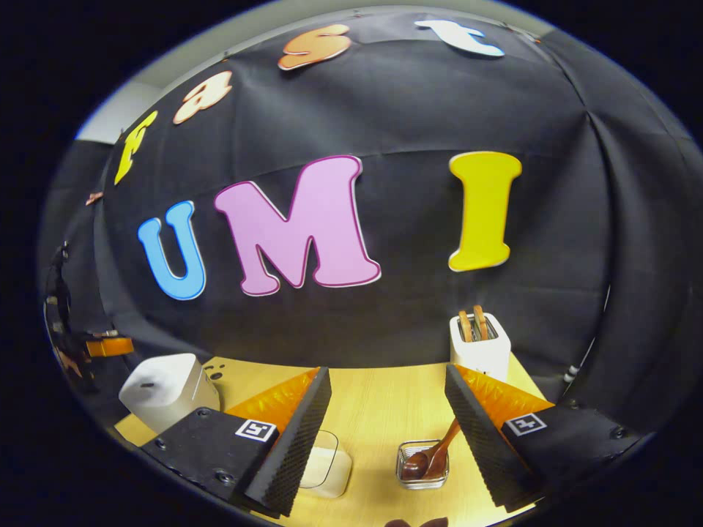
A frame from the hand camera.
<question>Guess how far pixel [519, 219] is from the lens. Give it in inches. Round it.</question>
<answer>16 inches</answer>
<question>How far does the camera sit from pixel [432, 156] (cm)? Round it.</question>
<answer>40 centimeters</answer>
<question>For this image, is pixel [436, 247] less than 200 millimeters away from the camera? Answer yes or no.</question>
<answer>no</answer>
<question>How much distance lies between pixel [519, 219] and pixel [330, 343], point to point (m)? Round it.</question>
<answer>0.60 meters</answer>
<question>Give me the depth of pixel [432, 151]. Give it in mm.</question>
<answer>391 millimeters</answer>
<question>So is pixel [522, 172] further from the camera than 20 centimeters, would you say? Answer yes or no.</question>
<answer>yes</answer>
